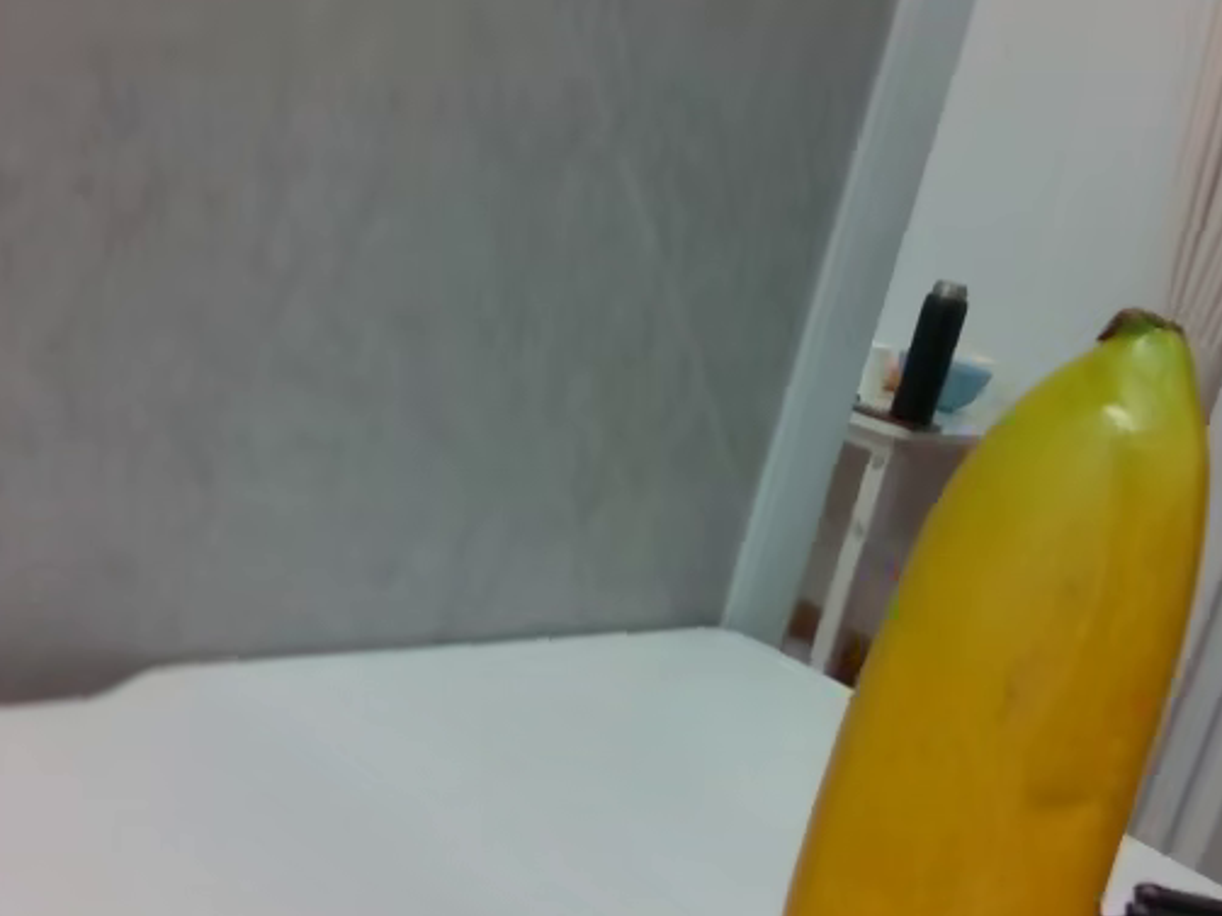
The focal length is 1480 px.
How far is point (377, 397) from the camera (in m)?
0.690
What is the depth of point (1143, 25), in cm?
242.7
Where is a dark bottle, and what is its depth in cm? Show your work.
Pixel: (941, 321)
Edges: (907, 424), (954, 284)
Size in the image = √((954 − 907)² + (424 − 284)²) = 148 px
True size ≈ 23.4 cm
Depth = focal length × true size / size in the image = 1480 × 23.4 / 148 = 234.0 cm
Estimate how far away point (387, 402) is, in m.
0.695
